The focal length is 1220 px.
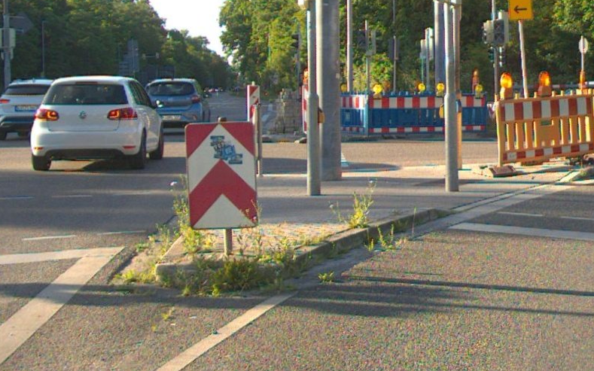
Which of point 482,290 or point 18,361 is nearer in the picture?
point 18,361

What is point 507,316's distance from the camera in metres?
7.69

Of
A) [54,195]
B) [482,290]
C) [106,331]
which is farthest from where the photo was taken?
[54,195]

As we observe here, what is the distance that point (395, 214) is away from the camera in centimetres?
1212

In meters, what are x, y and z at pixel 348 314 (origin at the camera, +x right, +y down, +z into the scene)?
(0.33, 0.78, 7.84)

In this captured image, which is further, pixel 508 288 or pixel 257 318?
pixel 508 288

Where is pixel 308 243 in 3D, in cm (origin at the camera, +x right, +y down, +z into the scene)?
(9, 44, 990)

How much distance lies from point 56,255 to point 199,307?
2.37 m

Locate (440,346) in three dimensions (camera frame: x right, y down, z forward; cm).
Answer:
(81, 87, 690)

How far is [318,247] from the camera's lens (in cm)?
976

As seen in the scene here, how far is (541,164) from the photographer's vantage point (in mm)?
18850

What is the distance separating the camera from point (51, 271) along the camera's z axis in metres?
9.83

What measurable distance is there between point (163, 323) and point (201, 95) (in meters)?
26.4

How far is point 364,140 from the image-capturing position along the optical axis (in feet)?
94.8

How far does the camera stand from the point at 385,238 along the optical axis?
1067 cm

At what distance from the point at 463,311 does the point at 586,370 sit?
161cm

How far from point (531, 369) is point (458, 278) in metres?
2.47

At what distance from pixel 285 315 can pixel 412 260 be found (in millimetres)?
2275

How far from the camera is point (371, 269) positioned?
9379mm

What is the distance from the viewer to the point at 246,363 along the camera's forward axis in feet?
21.8

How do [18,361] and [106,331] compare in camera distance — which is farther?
[106,331]

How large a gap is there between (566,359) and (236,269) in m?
2.94

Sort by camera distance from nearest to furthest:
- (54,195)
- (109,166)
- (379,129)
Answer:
(54,195) → (109,166) → (379,129)
